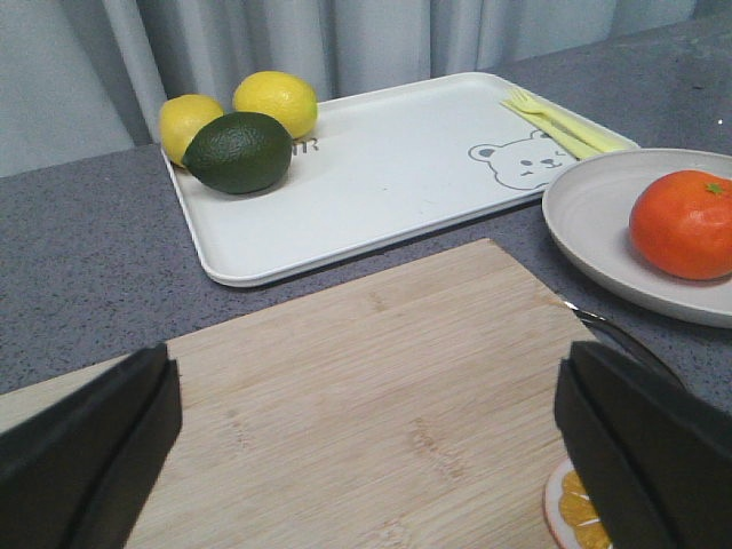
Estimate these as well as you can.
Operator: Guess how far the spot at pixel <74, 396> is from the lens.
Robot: 77 millimeters
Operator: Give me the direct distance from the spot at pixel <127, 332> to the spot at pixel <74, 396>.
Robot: 293 millimeters
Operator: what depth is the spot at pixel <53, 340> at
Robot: 346 millimeters
